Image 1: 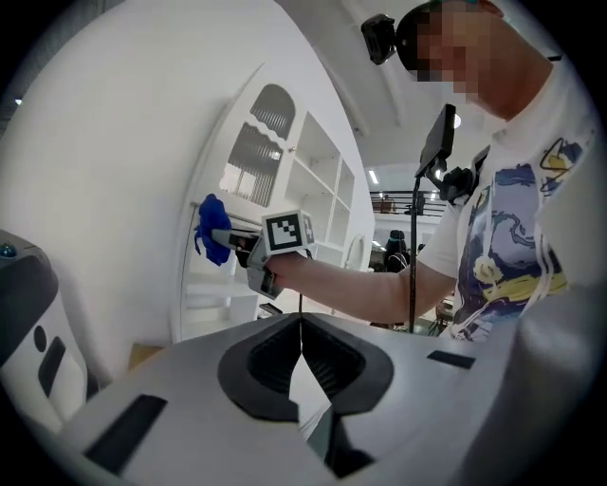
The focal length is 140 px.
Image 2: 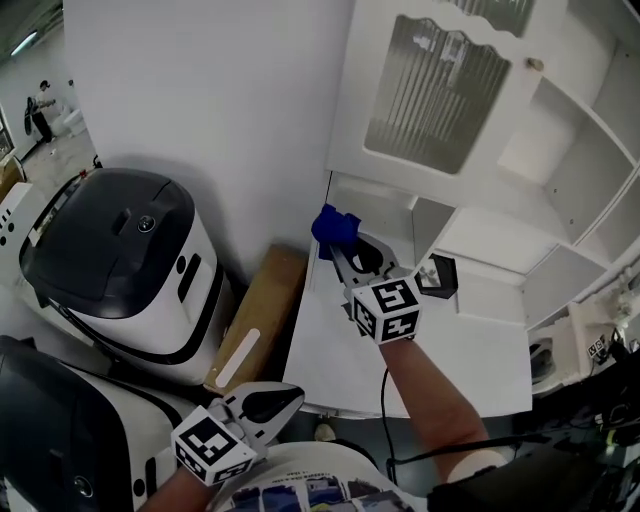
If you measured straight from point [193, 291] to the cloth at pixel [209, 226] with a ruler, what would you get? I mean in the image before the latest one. Just about 9.7 inches.
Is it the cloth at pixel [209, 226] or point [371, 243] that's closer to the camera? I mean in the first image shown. The cloth at pixel [209, 226], by the look of it.
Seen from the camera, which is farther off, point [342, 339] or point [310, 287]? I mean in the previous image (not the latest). Point [310, 287] lies farther out.
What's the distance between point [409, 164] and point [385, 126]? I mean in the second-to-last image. Around 64.8 inches, point to point.
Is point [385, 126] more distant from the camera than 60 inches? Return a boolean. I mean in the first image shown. true
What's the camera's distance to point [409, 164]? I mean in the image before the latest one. Maybe 166.8 inches.
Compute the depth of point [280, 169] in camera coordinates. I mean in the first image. Around 19.5 inches.
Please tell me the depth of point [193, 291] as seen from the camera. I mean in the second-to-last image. Point [193, 291] sits about 13.8 inches away.
